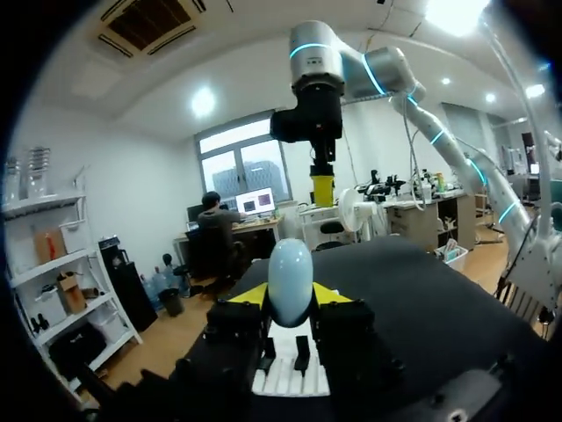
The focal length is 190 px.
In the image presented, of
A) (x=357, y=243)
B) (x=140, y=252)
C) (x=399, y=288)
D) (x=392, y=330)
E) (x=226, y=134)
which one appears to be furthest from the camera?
(x=226, y=134)

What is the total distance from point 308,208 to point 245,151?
1644 mm

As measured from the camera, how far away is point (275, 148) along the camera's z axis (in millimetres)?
3027

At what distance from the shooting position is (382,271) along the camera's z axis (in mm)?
477

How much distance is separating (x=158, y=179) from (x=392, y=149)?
3.770 meters

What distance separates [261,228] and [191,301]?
127.0 cm

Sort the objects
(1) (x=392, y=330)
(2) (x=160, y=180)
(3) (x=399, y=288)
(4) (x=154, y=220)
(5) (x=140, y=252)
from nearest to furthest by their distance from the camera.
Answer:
(1) (x=392, y=330), (3) (x=399, y=288), (5) (x=140, y=252), (4) (x=154, y=220), (2) (x=160, y=180)

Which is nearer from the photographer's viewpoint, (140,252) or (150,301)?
(150,301)

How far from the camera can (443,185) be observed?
1324mm

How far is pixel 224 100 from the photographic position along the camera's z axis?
2.116 meters

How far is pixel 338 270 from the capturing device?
56.5 centimetres

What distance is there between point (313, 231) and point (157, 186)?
7.955 ft

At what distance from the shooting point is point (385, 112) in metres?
2.471

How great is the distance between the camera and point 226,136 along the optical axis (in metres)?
3.089

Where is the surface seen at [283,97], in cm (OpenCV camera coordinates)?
(-9.3, -179.4, 241.2)

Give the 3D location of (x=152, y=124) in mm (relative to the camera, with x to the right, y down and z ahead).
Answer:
(-2025, -1338, 1928)

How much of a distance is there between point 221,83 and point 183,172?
6.431 feet

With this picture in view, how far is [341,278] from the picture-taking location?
50.8 centimetres

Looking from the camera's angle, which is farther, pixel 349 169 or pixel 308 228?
pixel 349 169

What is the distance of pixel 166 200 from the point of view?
2.455 meters

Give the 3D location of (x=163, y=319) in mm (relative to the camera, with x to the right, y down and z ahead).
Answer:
(-1359, 1133, 1418)

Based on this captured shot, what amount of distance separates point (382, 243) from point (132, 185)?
2.669 m

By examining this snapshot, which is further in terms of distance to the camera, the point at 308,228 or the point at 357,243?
the point at 308,228
